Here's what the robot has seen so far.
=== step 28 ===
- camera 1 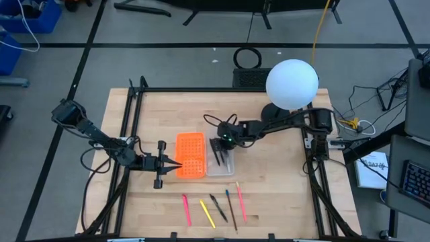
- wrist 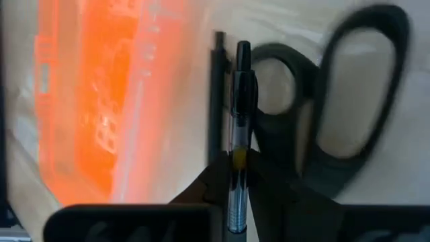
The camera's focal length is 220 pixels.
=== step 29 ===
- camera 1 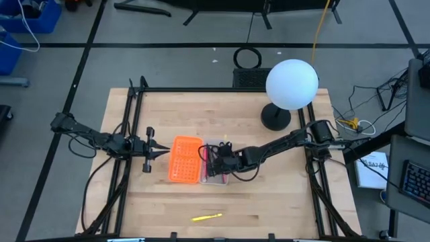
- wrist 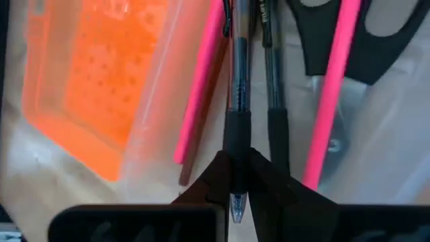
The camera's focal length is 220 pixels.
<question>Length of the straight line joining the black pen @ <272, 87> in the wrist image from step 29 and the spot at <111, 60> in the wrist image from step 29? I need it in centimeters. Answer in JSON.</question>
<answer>{"answer_cm": 15.4}</answer>
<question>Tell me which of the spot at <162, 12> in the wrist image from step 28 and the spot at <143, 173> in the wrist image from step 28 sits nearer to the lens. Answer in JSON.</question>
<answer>{"answer": "spot at <162, 12> in the wrist image from step 28"}</answer>
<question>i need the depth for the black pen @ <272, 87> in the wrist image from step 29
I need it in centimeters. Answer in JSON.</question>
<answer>{"answer_cm": 11.1}</answer>
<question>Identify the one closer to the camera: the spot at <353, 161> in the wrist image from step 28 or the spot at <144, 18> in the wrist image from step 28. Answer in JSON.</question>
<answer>{"answer": "spot at <353, 161> in the wrist image from step 28"}</answer>
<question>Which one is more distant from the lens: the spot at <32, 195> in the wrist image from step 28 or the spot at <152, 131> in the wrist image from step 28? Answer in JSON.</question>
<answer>{"answer": "spot at <32, 195> in the wrist image from step 28"}</answer>
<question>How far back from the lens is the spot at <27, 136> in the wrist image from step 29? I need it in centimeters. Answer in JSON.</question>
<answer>{"answer_cm": 30.5}</answer>
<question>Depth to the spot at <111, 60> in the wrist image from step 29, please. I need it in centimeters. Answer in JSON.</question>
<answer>{"answer_cm": 19.5}</answer>
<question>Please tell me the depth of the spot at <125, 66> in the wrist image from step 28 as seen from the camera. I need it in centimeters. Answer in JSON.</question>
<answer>{"answer_cm": 16.5}</answer>
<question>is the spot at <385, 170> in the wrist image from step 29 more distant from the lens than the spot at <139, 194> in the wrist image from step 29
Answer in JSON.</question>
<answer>{"answer": false}</answer>
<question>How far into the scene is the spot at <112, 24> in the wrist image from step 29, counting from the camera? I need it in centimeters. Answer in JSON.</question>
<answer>{"answer_cm": 19.1}</answer>
